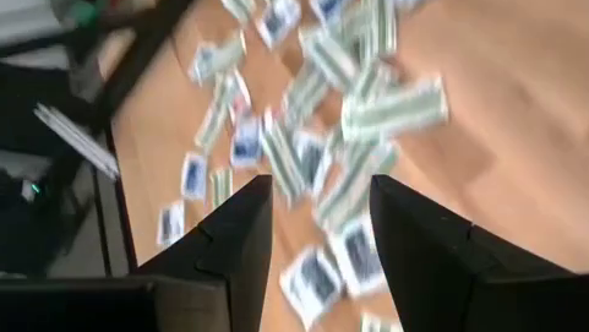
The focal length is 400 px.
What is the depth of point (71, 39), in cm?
55.1
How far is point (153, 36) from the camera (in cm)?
60.0
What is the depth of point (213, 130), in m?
0.467
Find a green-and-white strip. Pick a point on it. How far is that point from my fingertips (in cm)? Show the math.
Where the fingertips would meet: pixel (326, 189), depth: about 10.9 cm
Green-and-white strip: pixel (408, 109), depth: about 30.5 cm
Ahead = object depth - fingertip depth = 30.5 - 10.9 = 19.6 cm
Right of the fingertips: about 8.2 cm
Down from the fingertips: about -2.8 cm
Total distance = sqrt(ahead^2 + right^2 + down^2) = sqrt(19.6^2 + 8.2^2 + (-2.8)^2) = 21.4 cm
